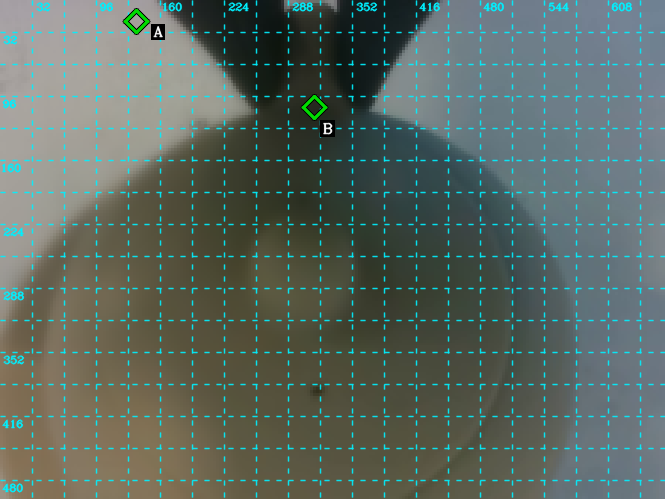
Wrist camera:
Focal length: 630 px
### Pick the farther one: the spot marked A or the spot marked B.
The spot marked A.

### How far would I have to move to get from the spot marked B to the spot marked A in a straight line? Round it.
4 inches.

